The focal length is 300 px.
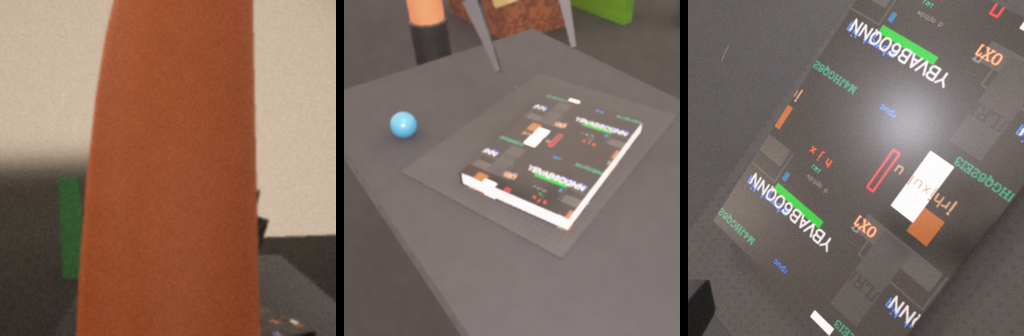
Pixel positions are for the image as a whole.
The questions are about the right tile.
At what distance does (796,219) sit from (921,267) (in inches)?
3.68

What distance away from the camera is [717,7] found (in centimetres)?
28.5

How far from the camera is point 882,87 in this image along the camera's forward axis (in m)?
0.203

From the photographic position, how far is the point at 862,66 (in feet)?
0.684

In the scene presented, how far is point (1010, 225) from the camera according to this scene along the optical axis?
0.624 feet

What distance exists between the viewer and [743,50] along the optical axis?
10.72 inches

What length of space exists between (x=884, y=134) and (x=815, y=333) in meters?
0.161

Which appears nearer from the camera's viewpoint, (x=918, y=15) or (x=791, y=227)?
(x=918, y=15)

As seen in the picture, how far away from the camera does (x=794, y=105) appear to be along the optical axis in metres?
0.225

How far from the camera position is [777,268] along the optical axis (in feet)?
0.725

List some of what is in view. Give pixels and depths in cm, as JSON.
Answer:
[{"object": "book", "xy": [903, 155], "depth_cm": 19.5}]

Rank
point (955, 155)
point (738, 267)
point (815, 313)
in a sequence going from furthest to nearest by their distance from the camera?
point (738, 267) > point (815, 313) > point (955, 155)

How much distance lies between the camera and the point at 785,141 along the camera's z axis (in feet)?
0.739

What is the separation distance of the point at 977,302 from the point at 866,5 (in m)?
0.217

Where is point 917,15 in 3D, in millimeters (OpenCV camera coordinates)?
(41, -102, 198)

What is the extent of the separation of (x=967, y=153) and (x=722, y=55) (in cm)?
23.3

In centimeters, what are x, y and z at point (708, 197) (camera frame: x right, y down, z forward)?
(-13.1, 2.6, 27.5)

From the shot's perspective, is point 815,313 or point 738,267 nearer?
point 815,313
